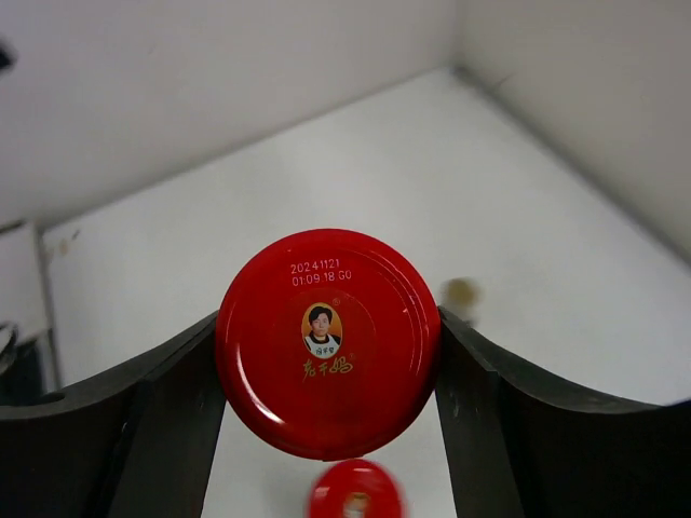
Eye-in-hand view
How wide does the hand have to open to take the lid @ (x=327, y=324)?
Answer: 6.2 centimeters
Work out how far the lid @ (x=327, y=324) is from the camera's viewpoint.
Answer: 12.0 centimeters
